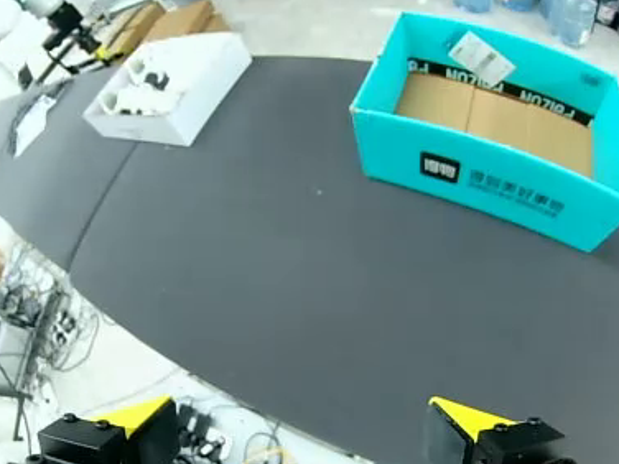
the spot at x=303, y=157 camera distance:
624 mm.
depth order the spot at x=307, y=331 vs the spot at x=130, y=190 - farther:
The spot at x=130, y=190.
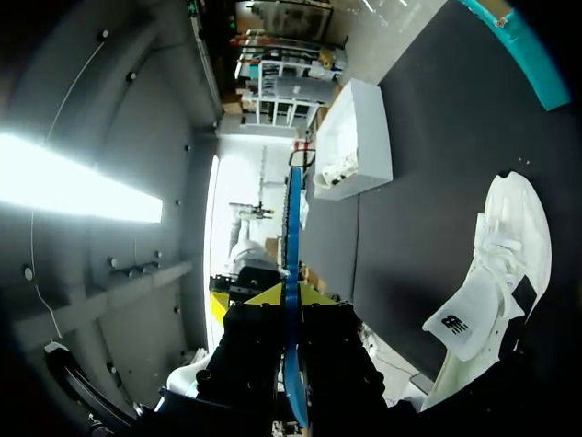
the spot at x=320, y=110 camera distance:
2660 mm.
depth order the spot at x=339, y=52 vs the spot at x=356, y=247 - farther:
The spot at x=339, y=52.
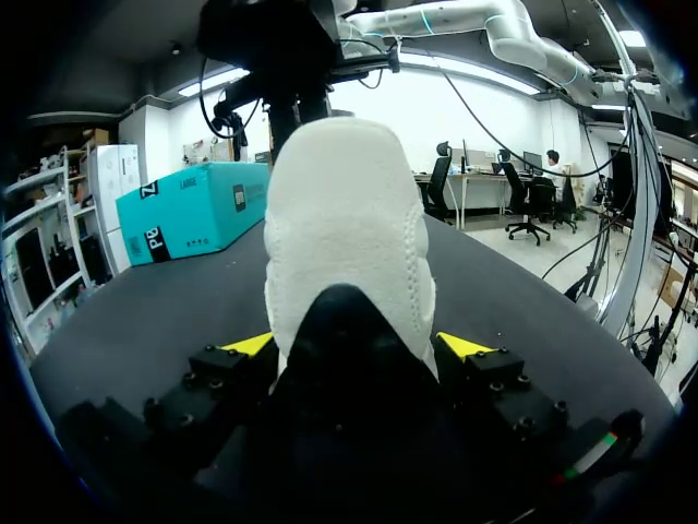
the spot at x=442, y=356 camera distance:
93 mm.
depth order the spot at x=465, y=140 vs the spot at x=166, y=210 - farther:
The spot at x=465, y=140.
